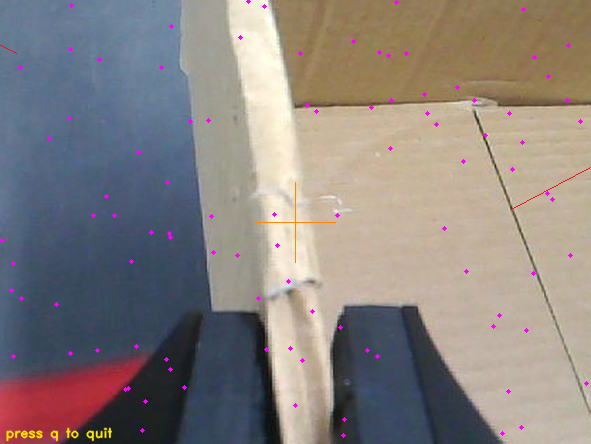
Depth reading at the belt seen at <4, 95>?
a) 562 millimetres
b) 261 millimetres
a
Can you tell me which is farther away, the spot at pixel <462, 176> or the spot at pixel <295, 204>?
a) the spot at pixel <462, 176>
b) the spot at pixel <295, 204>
a
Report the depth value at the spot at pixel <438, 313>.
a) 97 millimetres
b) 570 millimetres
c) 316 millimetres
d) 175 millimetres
c
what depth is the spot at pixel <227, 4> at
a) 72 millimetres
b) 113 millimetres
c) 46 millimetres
b
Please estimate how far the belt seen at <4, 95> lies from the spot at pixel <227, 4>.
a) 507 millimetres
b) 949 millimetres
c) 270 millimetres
a
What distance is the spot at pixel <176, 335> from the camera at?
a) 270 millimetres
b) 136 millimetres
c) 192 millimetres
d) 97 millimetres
d
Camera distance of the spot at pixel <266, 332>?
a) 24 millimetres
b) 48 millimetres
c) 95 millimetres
c
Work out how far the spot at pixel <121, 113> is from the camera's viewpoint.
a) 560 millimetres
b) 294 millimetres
a
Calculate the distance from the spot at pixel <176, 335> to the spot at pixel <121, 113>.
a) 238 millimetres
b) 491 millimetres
b
